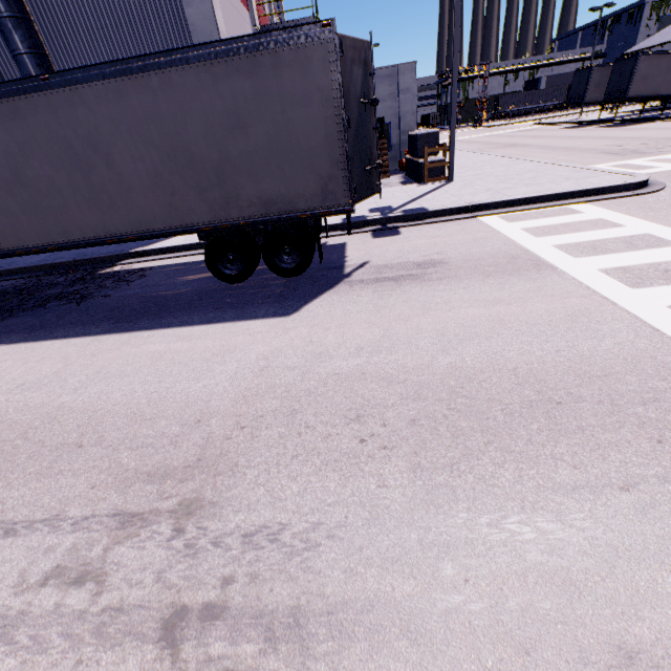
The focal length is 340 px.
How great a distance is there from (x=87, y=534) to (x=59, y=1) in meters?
16.4

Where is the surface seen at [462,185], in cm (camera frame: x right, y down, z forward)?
(473, -559, 1246)

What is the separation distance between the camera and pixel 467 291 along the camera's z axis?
558 cm

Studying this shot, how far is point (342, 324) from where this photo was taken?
5.21 m

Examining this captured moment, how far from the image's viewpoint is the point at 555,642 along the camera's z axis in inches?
72.5

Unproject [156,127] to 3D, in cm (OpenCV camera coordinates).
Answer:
(-317, -369, 594)

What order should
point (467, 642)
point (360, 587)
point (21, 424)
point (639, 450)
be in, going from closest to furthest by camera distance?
point (467, 642), point (360, 587), point (639, 450), point (21, 424)

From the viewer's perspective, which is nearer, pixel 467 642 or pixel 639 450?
pixel 467 642

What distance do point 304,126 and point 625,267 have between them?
19.4 feet

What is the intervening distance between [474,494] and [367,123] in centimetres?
658

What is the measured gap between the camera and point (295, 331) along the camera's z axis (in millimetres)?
5207

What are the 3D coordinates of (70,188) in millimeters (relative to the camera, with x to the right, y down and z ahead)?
(-5163, -2873, 6543)

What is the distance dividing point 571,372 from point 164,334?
5.89m

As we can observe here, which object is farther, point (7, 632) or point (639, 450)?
point (639, 450)

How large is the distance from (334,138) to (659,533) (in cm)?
640

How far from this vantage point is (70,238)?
7.07 metres

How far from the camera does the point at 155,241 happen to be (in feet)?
36.8

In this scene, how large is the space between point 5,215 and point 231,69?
5.58m

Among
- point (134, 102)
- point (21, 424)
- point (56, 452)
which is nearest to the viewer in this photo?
point (56, 452)

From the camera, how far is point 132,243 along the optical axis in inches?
450

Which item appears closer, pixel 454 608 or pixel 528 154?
pixel 454 608

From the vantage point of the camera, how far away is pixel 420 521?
2.49 metres

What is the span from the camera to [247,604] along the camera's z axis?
2.19 metres
